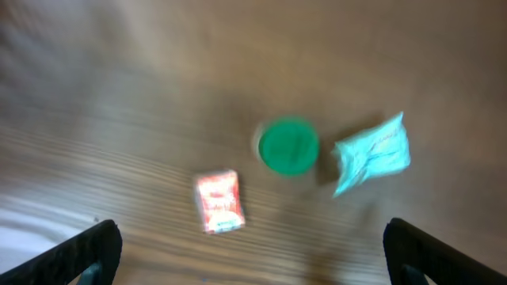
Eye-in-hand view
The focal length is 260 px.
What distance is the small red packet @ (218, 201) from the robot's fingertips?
around 23.4 centimetres

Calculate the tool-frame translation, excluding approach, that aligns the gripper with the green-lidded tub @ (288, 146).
3.6 centimetres right, 5.1 centimetres down

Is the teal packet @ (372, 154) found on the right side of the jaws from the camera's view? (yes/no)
yes

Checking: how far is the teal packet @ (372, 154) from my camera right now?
around 34.5 centimetres

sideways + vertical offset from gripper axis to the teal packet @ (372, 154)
15.9 centimetres right, 9.4 centimetres down

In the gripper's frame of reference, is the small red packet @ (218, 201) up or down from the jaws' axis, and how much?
13.5 centimetres down

